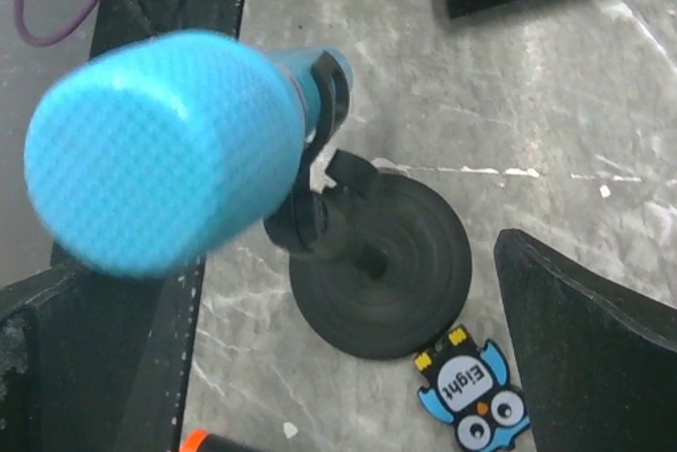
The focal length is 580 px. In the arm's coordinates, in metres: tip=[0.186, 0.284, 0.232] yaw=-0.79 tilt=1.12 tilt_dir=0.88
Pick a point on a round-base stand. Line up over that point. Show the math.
Round-base stand: at (378, 297)
Spot straight below the gripper: (326, 241)
Error right in the image: about -0.020 m (as if seen from straight overhead; perspective puts the point's pixel right of the landing spot)
Error up in the image: about -0.009 m
Image right, in the arm's axes = (cos(yaw), sin(yaw)) = (cos(-0.79), sin(-0.79)) = (0.704, -0.710)
Image up, in the arm's axes = (-sin(yaw), cos(yaw)) = (0.710, 0.704)
Move = error right * image right + error up * image up = -0.020 * (0.704, -0.710) + (-0.009) * (0.710, 0.704) = (-0.020, 0.008) m
New position = tip + move = (0.186, 0.284) + (-0.020, 0.008) = (0.166, 0.292) m
Distance to move = sqrt((-0.020)^2 + 0.008^2) = 0.022 m
Already lined up (within 0.02 m)? 0.022 >= 0.02, so no
